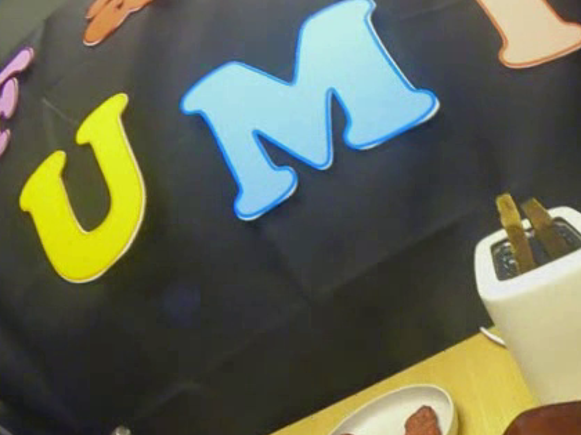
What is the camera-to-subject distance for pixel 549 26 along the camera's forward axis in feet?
2.01

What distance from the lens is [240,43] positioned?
76.8 cm

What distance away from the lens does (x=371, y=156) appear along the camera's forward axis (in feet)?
2.30

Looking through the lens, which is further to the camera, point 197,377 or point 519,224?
point 197,377

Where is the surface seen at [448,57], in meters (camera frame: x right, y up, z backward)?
(0.221, 0.310, -0.663)

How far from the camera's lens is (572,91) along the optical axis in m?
0.61

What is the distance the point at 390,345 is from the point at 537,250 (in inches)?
17.72

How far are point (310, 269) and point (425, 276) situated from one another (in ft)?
0.63

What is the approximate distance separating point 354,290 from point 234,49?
0.55m

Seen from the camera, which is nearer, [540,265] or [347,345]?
[540,265]

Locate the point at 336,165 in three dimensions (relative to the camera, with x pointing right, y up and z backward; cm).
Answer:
(7.0, 9.4, -71.6)

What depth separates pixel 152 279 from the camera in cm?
81.1

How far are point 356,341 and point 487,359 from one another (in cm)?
25.6

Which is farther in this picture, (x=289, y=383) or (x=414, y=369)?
(x=289, y=383)

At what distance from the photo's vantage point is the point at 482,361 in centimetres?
52.3

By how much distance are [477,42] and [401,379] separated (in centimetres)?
64.1

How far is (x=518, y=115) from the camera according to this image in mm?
632

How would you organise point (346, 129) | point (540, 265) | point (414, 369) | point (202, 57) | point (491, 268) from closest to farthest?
1. point (540, 265)
2. point (491, 268)
3. point (414, 369)
4. point (346, 129)
5. point (202, 57)

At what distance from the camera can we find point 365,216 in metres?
0.71

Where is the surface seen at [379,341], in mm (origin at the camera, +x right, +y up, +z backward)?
(148, -239, -712)

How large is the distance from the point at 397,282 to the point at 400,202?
5.84 inches

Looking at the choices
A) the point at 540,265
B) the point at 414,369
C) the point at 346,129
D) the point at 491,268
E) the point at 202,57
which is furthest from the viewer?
the point at 202,57

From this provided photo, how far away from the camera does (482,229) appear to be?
2.150 feet
